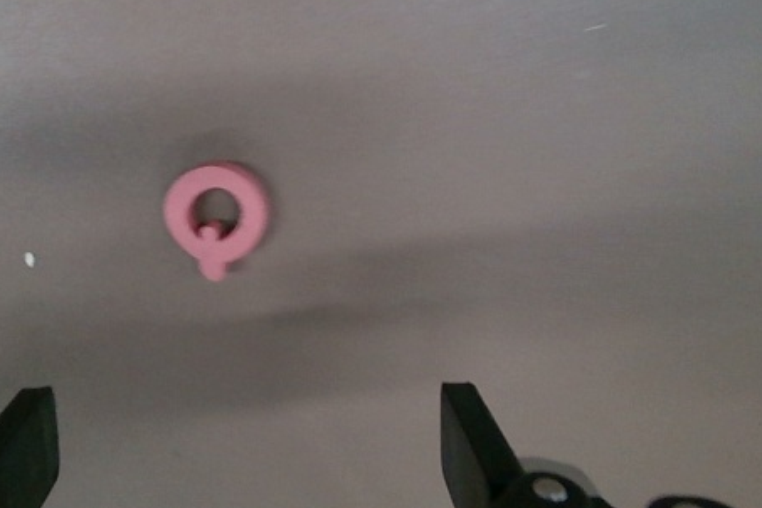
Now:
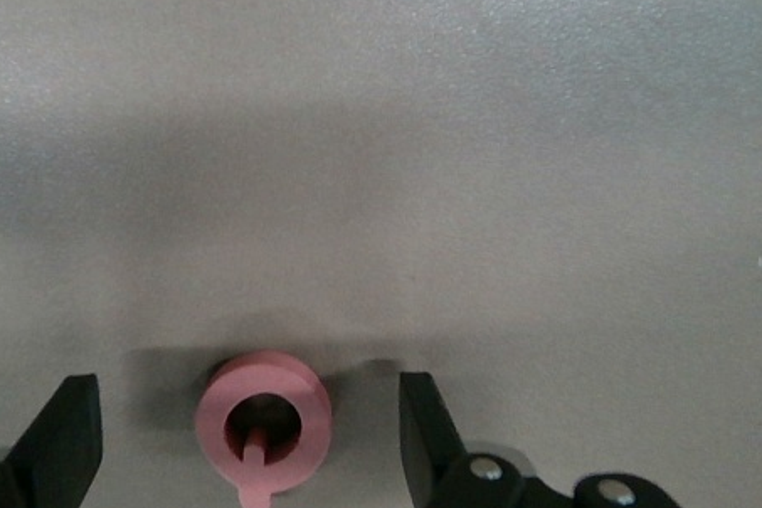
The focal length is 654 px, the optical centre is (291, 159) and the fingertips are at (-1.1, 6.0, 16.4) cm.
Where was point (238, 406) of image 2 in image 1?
[197, 203]
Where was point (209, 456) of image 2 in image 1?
[176, 236]
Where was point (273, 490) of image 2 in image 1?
[226, 259]
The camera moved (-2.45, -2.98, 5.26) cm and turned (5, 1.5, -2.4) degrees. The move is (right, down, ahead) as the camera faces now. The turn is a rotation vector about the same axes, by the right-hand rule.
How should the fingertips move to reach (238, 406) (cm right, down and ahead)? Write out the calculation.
Match in image 1: (197, 203)
Lens distortion: small
With the camera's turn undone = (197, 203) rotated by (-5, -1.5, 2.4) degrees = (175, 257)
Disparity in y = 257 - 406 = -149 px
Pixels from centre = 257 - 159 = 98 px
Depth = (focal length * move down - pixels from centre * move ahead) / disparity = (654 * (-2.98) - 98 * 5.26) / (-149) = (-1948.92 - 515.48) / (-149) = -2464.4 / (-149) = 16.5 cm
Right of the camera = (x - centre x) * depth / focal length = (238 - 291) * 16.5 / 654 = -1.3 cm
Down from the camera = (y - centre y) * depth / focal length = (406 - 159) * 16.5 / 654 = 6.2 cm
Offset = (right, down, depth) - fingertips = (-1.3, 6.2, 16.5) - (-1.1, 6.0, 16.4) = (-0.2, 0.2, 0.1) cm
Would the fingertips close on that exact spot? yes
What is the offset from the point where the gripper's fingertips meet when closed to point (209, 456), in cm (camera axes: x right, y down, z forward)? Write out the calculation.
Match in image 1: (176, 236)
Lens distortion: small
With the camera's turn undone = (176, 236) rotated by (-5, -1.5, 2.4) degrees = (152, 290)
Disparity in y = 290 - 456 = -166 px
Pixels from centre = 290 - 159 = 131 px
Depth = (focal length * move down - pixels from centre * move ahead) / disparity = (654 * (-2.98) - 131 * 5.26) / (-166) = (-1948.92 - 689.06) / (-166) = -2637.98 / (-166) = 15.9 cm
Right of the camera = (x - centre x) * depth / focal length = (209 - 291) * 15.9 / 654 = -2.0 cm
Down from the camera = (y - centre y) * depth / focal length = (456 - 159) * 15.9 / 654 = 7.2 cm
Offset = (right, down, depth) - fingertips = (-2.0, 7.2, 15.9) - (-1.1, 6.0, 16.4) = (-0.9, 1.2, -0.5) cm
Would the fingertips close on that exact spot? maybe
